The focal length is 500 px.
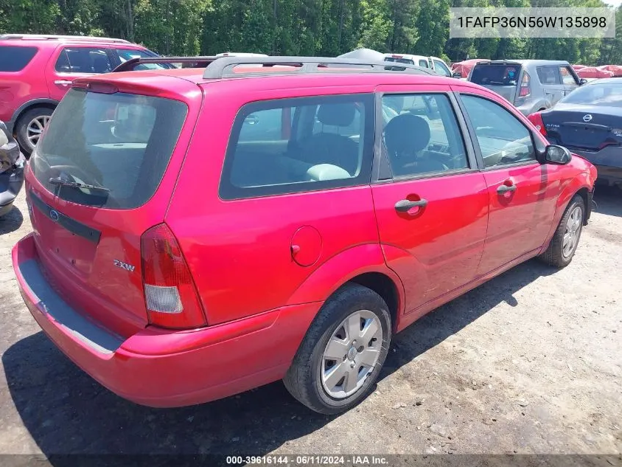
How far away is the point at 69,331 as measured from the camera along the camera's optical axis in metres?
2.34

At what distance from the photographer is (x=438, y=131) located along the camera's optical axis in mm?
3296

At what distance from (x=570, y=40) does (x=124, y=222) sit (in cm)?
6504

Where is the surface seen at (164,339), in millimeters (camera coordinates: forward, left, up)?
(2037, 600, -436)

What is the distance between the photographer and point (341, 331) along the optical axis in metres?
2.65

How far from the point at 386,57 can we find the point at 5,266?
12.7 m

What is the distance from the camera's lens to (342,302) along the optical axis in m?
2.54

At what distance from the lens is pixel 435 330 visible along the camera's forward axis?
3.70 m

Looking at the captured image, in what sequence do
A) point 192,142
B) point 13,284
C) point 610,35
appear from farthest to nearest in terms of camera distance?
point 610,35 → point 13,284 → point 192,142

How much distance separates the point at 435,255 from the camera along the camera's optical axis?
3069 mm

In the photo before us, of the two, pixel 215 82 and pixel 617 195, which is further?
pixel 617 195

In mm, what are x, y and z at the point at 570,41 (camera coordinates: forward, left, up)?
(55772, -29089, 21516)

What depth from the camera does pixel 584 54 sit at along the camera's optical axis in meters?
59.8

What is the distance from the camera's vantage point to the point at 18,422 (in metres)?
2.61

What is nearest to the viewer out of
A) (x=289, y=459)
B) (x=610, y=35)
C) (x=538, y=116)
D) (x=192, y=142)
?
(x=192, y=142)

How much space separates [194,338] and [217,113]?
96 centimetres

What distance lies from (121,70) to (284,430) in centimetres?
252

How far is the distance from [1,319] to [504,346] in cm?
358

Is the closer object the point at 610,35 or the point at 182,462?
the point at 182,462

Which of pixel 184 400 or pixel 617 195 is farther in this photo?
pixel 617 195

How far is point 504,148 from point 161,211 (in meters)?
2.76

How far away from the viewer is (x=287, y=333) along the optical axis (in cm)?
233

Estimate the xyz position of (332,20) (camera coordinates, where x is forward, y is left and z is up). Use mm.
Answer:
(35314, -1546, 15148)
